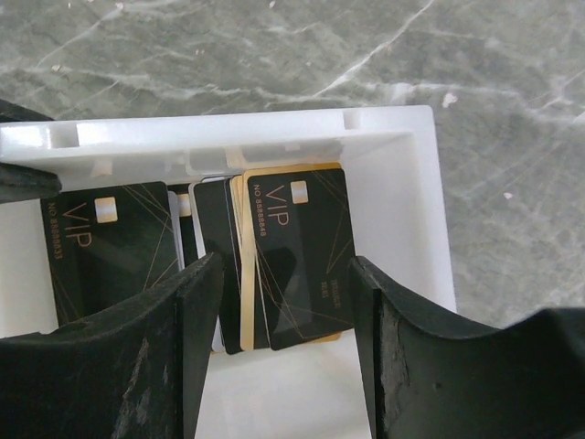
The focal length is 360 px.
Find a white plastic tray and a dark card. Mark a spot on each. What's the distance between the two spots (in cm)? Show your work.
White plastic tray: at (370, 146), depth ~ 15.2 cm
Dark card: at (302, 221), depth ~ 17.9 cm
Difference across the image ~ 4.3 cm
Depth difference = 17.9 - 15.2 = 2.7 cm
Total distance = sqrt(difference across the image**2 + depth difference**2) = sqrt(4.3**2 + 2.7**2) = 5.1 cm
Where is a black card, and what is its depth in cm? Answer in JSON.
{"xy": [111, 242], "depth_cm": 15.3}
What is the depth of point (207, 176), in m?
0.172
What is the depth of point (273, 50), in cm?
19.0
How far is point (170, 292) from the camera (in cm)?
10.1
